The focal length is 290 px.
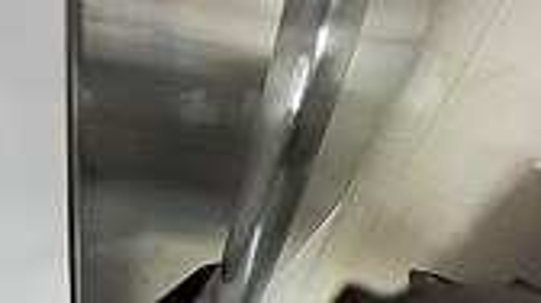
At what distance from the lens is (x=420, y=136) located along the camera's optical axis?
0.776m

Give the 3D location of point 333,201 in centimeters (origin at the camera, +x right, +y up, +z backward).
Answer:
(15.4, -12.2, -70.9)

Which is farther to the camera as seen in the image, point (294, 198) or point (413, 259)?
point (413, 259)

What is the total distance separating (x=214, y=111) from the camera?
0.154m

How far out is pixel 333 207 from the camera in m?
0.757

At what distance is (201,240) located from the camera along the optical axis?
0.205 meters

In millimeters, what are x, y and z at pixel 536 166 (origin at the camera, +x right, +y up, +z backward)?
(606, -33, -662)

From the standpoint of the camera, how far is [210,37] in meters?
0.128

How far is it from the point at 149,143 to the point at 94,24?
0.181ft

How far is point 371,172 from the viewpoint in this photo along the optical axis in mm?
866

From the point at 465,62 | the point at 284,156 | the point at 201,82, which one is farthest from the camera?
the point at 465,62

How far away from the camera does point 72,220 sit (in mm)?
129

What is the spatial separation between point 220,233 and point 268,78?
141 mm

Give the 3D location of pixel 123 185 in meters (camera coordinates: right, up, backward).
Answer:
(-0.068, -0.016, -0.136)

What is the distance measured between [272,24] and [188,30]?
0.046 metres

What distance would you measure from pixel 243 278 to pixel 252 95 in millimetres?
96

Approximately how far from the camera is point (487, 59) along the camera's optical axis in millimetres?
666

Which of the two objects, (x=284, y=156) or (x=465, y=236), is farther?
(x=465, y=236)

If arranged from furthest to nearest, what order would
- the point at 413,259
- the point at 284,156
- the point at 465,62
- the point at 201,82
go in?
the point at 413,259
the point at 465,62
the point at 201,82
the point at 284,156

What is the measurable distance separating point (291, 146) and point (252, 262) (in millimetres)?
52

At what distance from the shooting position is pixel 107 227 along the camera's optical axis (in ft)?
0.465

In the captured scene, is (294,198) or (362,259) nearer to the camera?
(294,198)

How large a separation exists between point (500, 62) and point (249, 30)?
75.3cm
